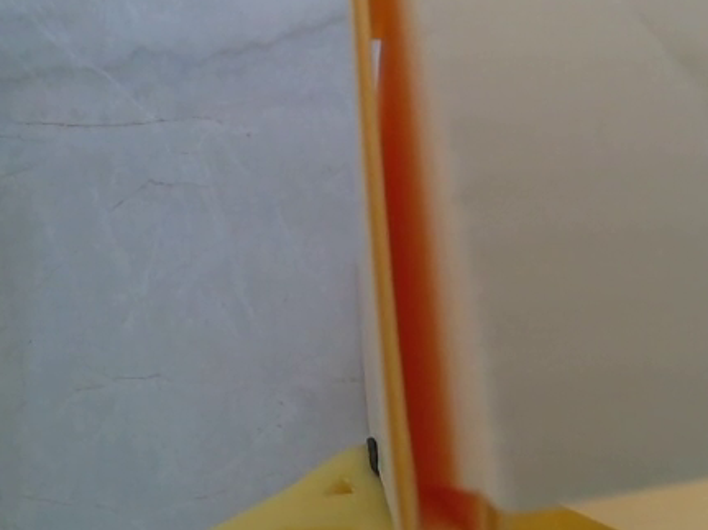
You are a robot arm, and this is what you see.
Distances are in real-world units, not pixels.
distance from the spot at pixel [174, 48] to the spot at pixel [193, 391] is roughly 3.1 inches
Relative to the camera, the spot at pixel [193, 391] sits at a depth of 5.3 inches.
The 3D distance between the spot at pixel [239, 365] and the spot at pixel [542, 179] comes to 3.9 inches.
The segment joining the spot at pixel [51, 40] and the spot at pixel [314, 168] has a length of 2.7 inches.
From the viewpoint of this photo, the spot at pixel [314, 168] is 5.7 inches away.
